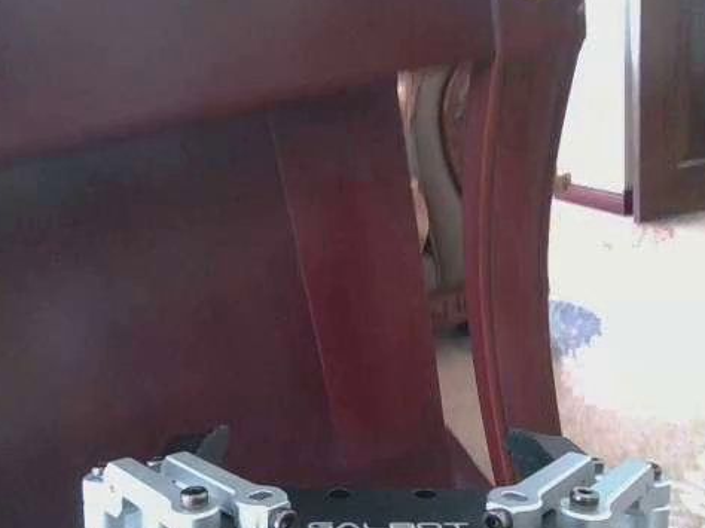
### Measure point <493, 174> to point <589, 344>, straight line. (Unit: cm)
about 95.7 centimetres

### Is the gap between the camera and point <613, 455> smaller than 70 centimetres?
no

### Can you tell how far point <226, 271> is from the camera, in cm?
about 81.0 centimetres

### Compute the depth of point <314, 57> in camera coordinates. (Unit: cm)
about 36.0 centimetres

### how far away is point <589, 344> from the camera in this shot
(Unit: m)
about 1.285 metres

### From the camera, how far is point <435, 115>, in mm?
about 1161 millimetres

